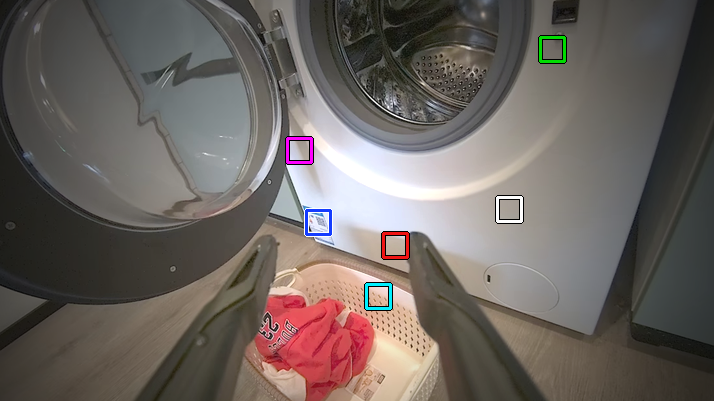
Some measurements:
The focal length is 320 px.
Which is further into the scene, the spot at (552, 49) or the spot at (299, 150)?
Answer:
The spot at (299, 150).
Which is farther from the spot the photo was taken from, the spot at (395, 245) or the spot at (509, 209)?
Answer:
The spot at (395, 245).
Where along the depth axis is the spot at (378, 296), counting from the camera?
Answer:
Approximately 55 cm.
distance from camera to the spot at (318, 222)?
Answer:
Approximately 78 cm.
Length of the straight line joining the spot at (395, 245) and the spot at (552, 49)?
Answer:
Approximately 43 cm.
